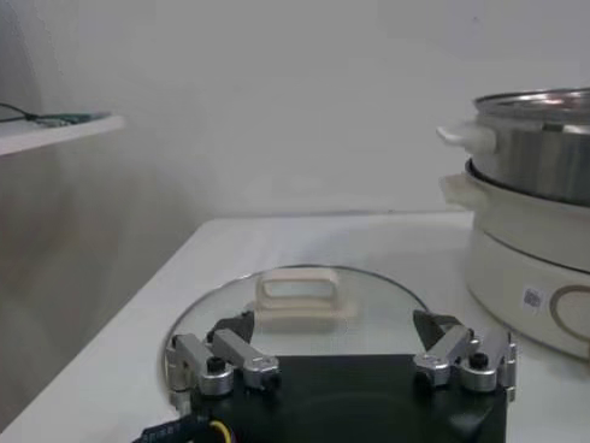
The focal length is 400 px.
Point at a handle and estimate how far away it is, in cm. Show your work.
Pixel: (470, 136)
Opposite edges: (441, 138), (495, 138)
Apparent size = 495 - 441 = 54 px
True size ≈ 5.0 cm
Distance = focal length · true size / apparent size = 400 · 5.0 / 54 = 37.0 cm
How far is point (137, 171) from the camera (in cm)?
77.9
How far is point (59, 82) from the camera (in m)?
0.74
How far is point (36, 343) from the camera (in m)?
0.95
